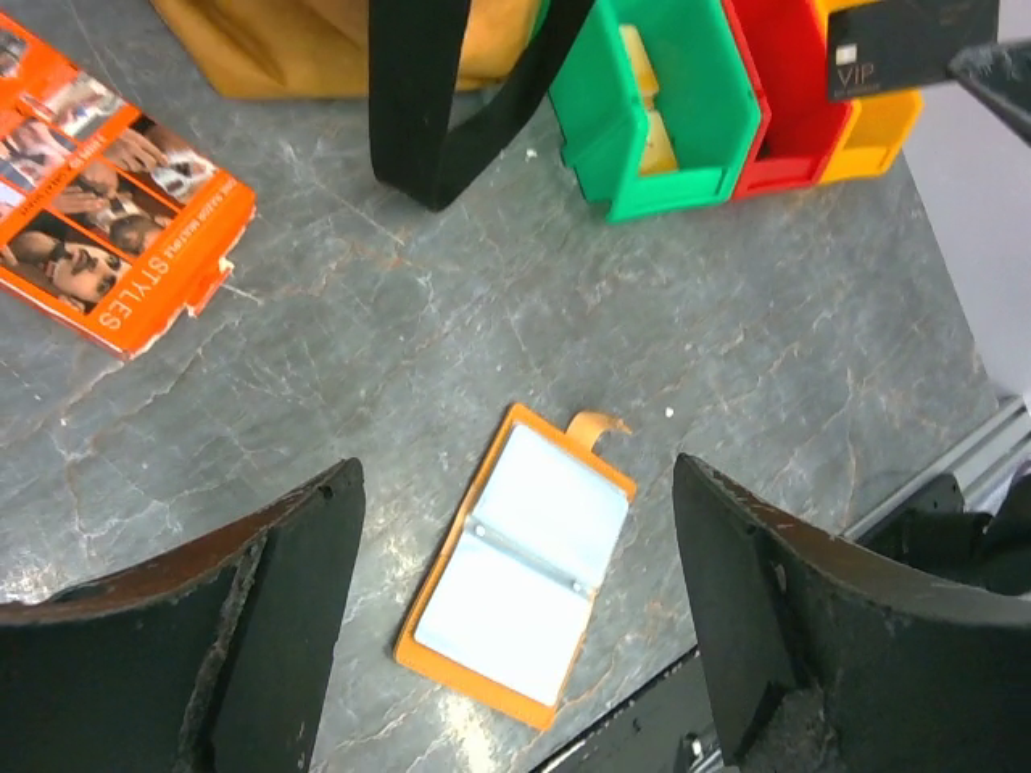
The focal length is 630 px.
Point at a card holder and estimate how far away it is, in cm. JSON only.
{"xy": [500, 615], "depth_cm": 34.7}
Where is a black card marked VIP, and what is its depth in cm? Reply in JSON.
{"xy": [890, 44], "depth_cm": 36.9}
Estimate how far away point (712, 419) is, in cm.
46.9
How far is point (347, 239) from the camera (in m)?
0.35
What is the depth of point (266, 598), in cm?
9.1
